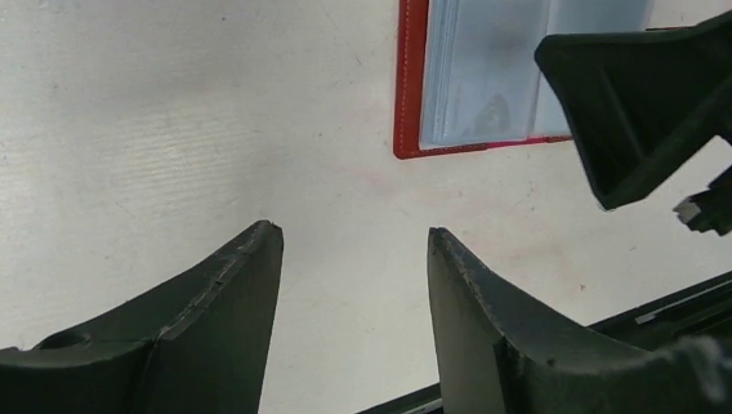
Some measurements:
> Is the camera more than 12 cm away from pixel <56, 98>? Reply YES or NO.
YES
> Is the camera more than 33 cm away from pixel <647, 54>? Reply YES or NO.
NO
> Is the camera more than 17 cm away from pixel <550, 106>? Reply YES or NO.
YES
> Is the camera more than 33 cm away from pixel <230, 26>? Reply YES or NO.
NO
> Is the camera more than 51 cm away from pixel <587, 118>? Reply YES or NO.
NO
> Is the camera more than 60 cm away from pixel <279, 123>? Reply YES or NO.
NO
